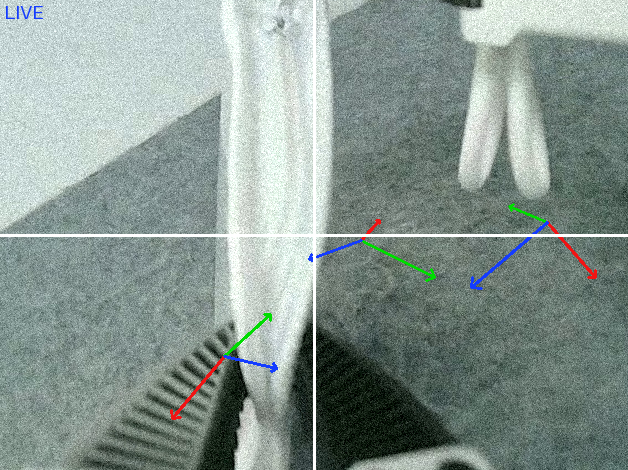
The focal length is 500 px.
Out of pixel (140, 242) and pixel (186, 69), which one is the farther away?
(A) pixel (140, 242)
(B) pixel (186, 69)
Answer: B
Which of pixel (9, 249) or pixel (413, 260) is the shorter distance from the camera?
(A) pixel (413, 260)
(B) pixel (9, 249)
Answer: A
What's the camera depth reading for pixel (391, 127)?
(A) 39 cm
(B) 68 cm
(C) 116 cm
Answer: A
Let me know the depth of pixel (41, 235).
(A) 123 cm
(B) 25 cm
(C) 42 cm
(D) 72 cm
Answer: C
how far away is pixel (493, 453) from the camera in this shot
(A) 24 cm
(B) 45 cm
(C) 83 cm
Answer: A
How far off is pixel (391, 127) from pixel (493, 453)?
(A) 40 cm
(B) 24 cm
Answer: B
